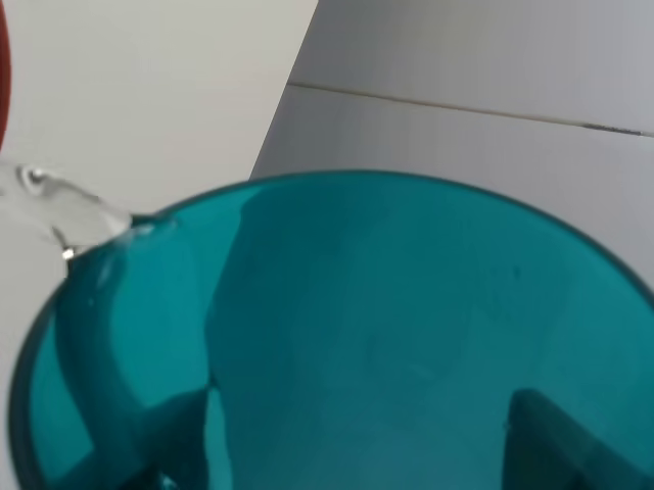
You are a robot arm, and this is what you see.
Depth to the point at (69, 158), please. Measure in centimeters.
The depth is 24.3 centimeters.
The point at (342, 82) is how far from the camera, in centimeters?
Roughly 52.1 centimeters.
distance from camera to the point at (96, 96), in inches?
Estimated at 9.8 inches.
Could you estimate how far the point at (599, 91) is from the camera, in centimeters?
It's roughly 46.4 centimeters from the lens.
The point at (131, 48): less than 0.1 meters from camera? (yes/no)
No
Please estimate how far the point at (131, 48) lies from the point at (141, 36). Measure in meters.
Roughly 0.008 meters in a straight line.
